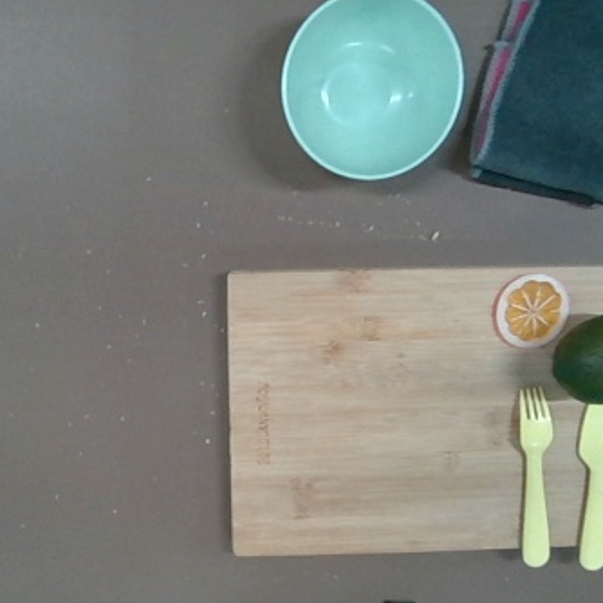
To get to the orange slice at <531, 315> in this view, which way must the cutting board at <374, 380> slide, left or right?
right
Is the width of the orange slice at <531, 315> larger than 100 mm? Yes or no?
no
